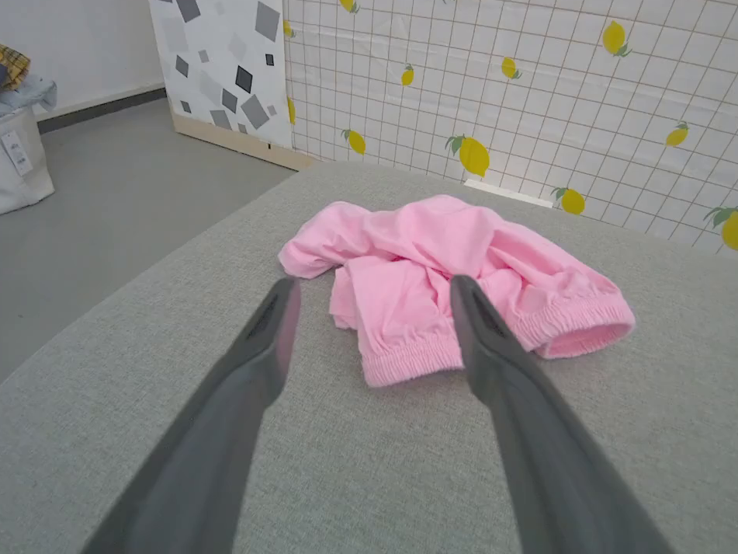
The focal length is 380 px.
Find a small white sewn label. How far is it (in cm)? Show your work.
Pixel: (12, 143)
Edge pixels: (6, 133), (26, 173)
Size in the image = √((26 − 6)² + (173 − 133)²) = 45 px
Actual size ≈ 10.1 cm
Distance = focal length × actual size / size in the image = 380 × 10.1 / 45 = 85.3 cm
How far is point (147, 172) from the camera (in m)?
1.151
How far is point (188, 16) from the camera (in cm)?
105.3
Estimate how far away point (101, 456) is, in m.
0.206
